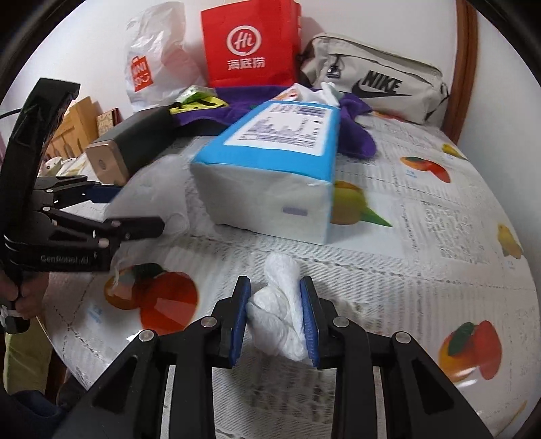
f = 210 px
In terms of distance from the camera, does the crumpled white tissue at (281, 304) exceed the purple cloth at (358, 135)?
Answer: no
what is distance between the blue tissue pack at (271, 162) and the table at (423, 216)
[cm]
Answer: ~15.6 centimetres
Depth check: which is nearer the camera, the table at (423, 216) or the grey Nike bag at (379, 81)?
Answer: the table
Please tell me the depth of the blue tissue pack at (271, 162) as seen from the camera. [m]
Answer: ~0.111 metres
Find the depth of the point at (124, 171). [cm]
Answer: ~20.1 centimetres
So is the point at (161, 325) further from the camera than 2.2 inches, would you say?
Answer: yes
